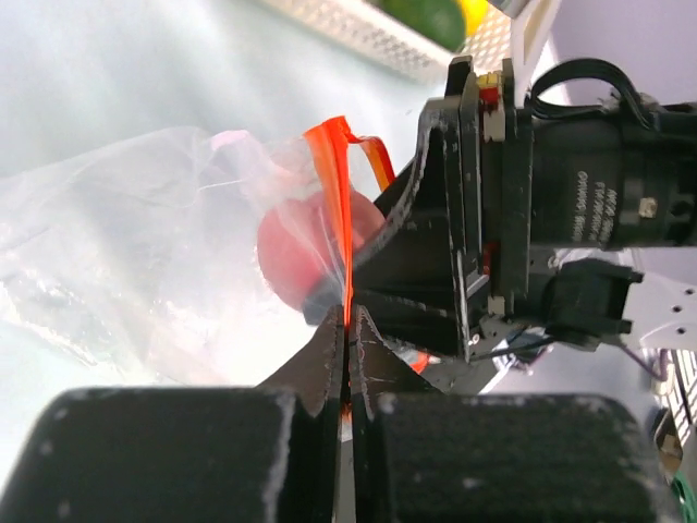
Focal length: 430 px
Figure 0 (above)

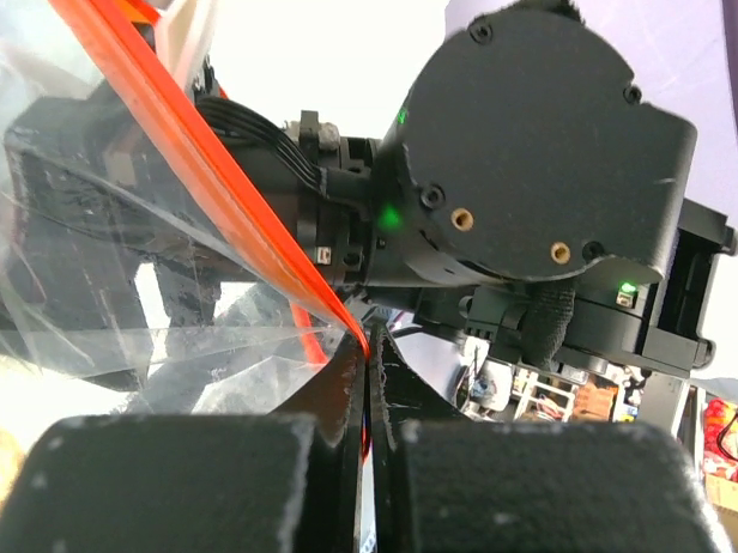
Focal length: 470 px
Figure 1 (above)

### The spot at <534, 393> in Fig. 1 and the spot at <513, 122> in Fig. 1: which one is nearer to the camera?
The spot at <513, 122> in Fig. 1

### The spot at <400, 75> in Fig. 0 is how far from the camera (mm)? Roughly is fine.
Roughly 427 millimetres

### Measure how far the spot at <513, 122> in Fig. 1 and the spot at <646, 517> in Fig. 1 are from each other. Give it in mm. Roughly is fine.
Roughly 94 millimetres

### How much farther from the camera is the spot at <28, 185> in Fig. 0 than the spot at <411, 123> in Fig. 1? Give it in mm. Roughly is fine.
164 millimetres

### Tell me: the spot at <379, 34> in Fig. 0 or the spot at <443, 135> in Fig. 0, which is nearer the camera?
The spot at <443, 135> in Fig. 0

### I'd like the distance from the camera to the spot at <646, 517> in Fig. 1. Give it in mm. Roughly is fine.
Roughly 30 millimetres

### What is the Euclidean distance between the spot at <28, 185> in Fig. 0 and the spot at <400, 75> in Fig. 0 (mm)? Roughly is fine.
Roughly 329 millimetres

